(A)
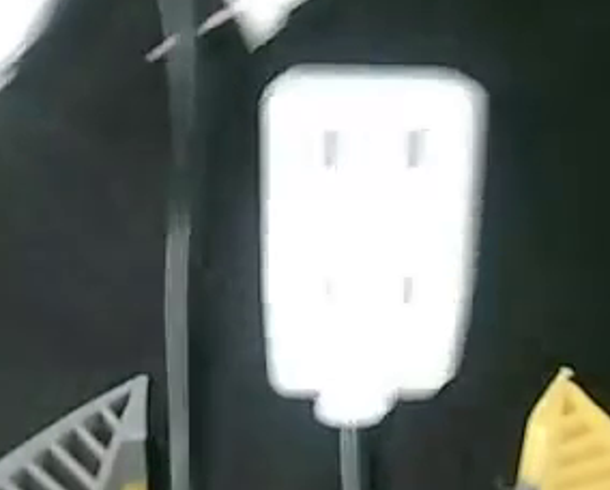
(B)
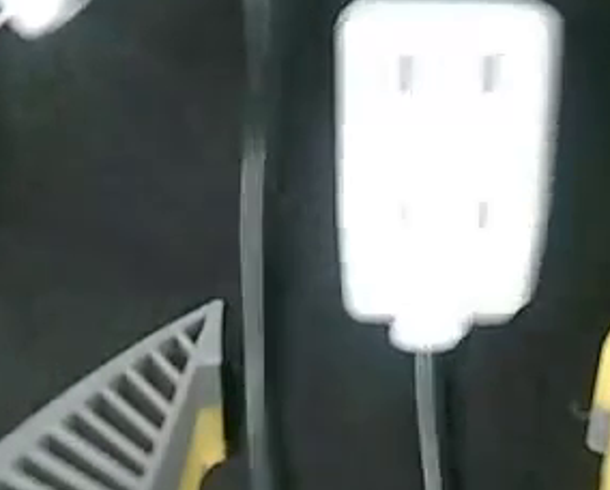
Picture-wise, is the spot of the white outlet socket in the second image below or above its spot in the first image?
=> above
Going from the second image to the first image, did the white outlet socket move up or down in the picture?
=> down
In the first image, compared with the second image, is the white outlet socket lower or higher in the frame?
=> lower
